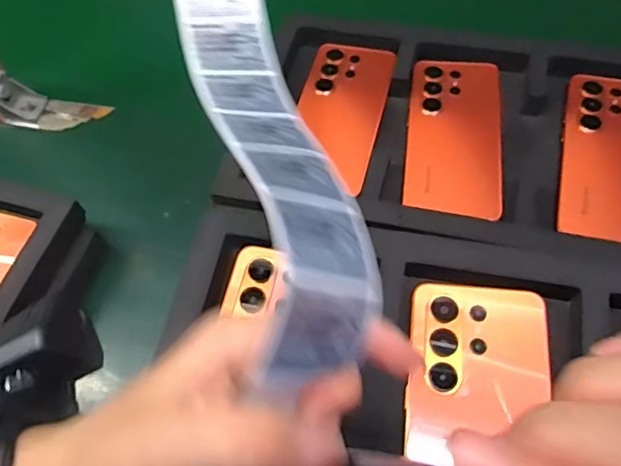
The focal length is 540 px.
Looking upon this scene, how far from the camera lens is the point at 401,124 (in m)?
0.477

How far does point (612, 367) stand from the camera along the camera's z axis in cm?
12.7

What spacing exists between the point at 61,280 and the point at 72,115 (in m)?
0.217

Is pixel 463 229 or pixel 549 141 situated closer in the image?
pixel 463 229

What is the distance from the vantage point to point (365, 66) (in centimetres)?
51.1

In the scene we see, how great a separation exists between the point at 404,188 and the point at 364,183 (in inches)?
1.29

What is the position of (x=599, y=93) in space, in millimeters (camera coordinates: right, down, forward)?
(251, -121, 470)

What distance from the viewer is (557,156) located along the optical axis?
447 mm

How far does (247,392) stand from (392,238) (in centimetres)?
18.3

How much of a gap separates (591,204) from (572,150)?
0.054 m

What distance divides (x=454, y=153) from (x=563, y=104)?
0.111 meters

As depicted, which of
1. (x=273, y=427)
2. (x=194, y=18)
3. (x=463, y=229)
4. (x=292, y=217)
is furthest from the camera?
(x=463, y=229)

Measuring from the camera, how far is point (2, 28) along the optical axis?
3.741ft

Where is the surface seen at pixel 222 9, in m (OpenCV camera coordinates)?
(-0.048, -0.123, 0.299)

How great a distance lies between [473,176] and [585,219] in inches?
3.49

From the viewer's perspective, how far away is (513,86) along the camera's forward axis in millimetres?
487

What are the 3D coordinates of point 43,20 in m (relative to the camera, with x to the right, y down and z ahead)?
(-0.581, -0.462, 1.177)

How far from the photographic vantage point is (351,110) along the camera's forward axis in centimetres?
48.8

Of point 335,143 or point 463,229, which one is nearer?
point 463,229

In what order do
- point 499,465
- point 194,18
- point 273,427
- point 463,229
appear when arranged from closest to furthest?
point 499,465
point 273,427
point 194,18
point 463,229

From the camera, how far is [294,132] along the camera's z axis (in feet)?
0.831

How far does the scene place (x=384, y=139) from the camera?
0.470 meters

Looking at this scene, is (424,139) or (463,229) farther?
(424,139)
